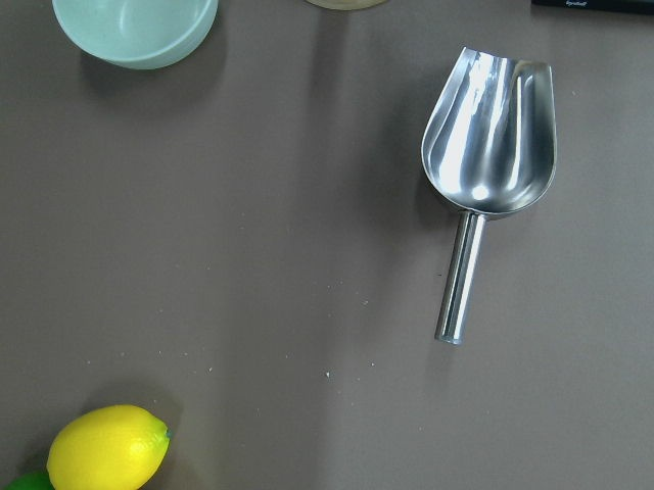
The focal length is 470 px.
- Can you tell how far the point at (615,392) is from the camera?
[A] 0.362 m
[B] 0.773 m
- A
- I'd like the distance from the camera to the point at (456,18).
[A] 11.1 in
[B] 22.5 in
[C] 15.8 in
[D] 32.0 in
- C
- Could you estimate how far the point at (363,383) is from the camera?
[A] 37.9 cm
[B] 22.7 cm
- A
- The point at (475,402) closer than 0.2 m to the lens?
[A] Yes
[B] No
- B
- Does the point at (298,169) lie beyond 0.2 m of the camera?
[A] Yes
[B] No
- A
